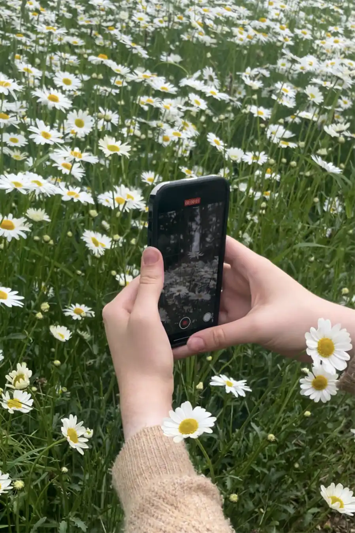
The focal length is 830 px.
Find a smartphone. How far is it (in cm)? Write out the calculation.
Location: (189, 251)
Endpoints: (184, 344), (191, 179)
Apparent size = sqrt((191 - 184)**2 + (344 - 179)**2) = 165 px
True size ~ 15.0 cm
Depth = focal length * true size / apparent size = 830 * 15.0 / 165 = 75.5 cm
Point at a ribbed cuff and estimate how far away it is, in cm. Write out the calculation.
Location: (148, 463)
Endpoints: (114, 485), (182, 443)
Apparent size = sqrt((182 - 114)**2 + (485 - 443)**2) = 80 px
True size ~ 6.1 cm
Depth = focal length * true size / apparent size = 830 * 6.1 / 80 = 63.3 cm
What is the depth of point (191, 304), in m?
0.776
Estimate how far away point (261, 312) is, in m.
0.751
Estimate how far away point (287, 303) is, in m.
0.754
